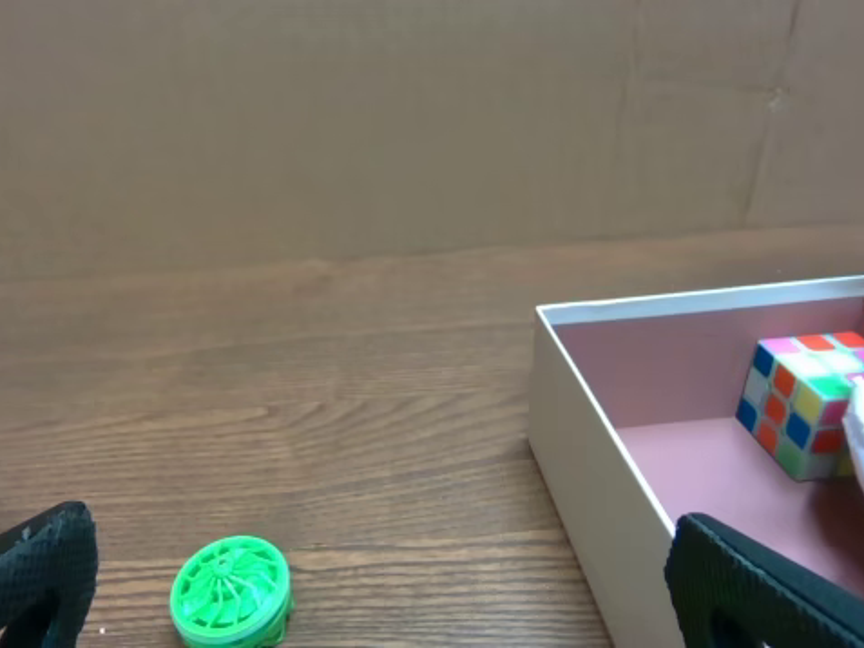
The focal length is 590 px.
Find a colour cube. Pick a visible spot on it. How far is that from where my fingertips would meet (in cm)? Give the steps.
Where the fingertips would meet: at (380, 532), depth ≈ 9.5 cm
Colour cube: at (808, 368), depth ≈ 30.2 cm
Forward = object depth - fingertip depth = 30.2 - 9.5 = 20.7 cm
Right of the fingertips ≈ 22.0 cm
Down from the fingertips ≈ -1.1 cm
Total distance = √(forward² + right² + down²) = √(20.7² + 22.0² + (-1.1)²) = 30.2 cm
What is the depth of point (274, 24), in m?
0.495
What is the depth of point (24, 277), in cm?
60.3
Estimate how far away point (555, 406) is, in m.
0.288
